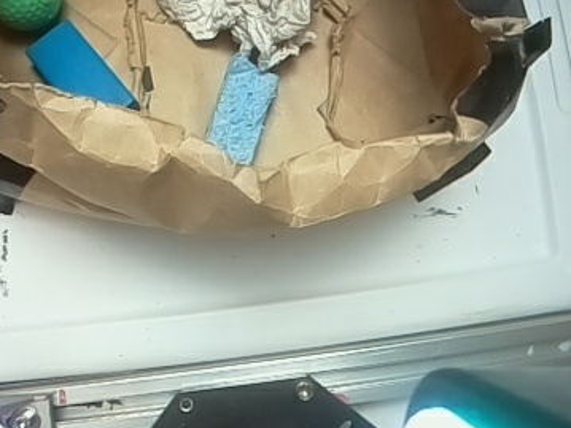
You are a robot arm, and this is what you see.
front-most of point column 546, row 131, the blue block at column 77, row 61 = blue block at column 77, row 61
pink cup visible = NO.
